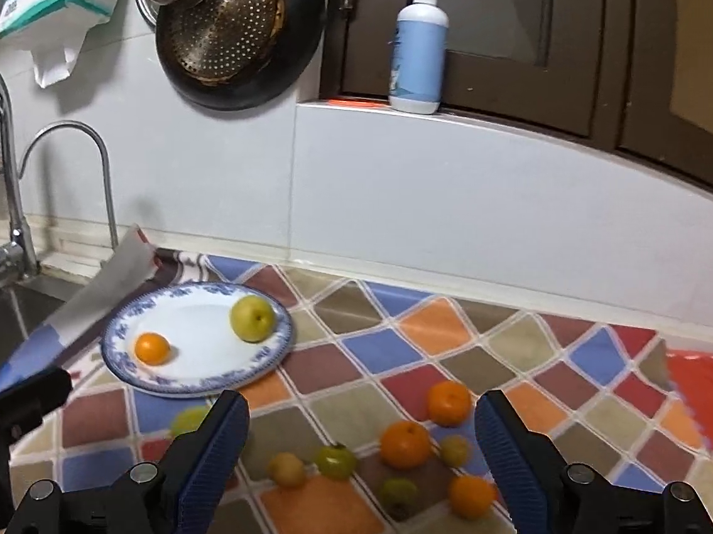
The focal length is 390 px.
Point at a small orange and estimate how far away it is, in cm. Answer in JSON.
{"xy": [151, 347], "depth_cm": 34.0}
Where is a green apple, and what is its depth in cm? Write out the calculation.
Location: (251, 318)
Edges: (238, 301), (268, 337)
Apparent span = sqrt((268 - 238)**2 + (337 - 301)**2) = 47 px
Physical span ~ 4.9 cm
Depth = focal length * physical span / apparent span = 390 * 4.9 / 47 = 40.7 cm
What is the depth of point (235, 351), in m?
0.39
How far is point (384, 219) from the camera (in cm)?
46.3
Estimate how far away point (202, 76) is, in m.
0.38
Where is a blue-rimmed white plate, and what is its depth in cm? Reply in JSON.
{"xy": [130, 322], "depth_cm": 39.8}
